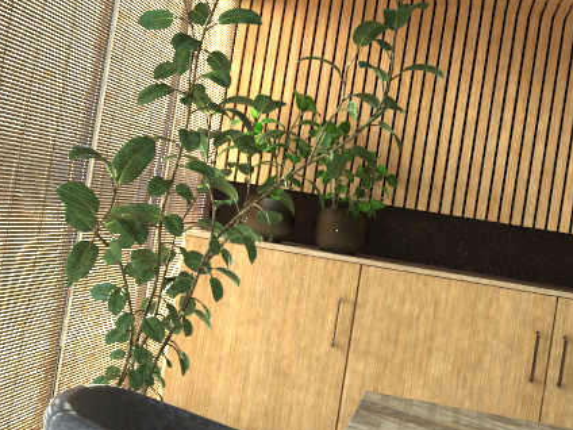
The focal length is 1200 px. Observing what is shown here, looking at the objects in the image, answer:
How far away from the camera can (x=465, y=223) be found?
27.6 ft

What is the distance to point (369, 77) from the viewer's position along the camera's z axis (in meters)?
8.30

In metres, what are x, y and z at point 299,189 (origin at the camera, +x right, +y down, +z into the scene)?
(0.09, -0.18, 8.36)

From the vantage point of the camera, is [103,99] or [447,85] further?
[447,85]

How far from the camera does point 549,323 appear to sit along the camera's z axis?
753cm

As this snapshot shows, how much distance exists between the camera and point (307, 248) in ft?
26.3

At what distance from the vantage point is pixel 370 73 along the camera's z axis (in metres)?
8.30

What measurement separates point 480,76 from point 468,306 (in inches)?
64.7

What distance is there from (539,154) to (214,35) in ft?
7.69

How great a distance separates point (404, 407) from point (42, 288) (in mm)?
2134

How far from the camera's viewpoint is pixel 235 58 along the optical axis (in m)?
8.44

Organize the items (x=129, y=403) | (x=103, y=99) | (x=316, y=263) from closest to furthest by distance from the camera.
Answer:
(x=129, y=403), (x=103, y=99), (x=316, y=263)

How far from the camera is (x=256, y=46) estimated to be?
8623 millimetres

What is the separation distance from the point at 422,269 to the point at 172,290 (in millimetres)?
1857

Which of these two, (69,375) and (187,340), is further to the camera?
(187,340)

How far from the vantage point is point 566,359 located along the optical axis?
7517mm

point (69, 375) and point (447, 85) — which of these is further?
point (447, 85)

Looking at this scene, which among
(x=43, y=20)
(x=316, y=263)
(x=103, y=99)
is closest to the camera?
(x=43, y=20)

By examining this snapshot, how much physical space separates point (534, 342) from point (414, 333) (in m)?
0.74

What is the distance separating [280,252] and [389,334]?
0.87m

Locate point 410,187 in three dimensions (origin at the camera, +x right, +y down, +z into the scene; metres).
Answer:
(0.85, -0.19, 8.26)

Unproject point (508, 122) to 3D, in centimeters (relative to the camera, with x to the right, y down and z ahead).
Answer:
(151, -63, 817)

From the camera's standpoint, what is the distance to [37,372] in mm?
5384
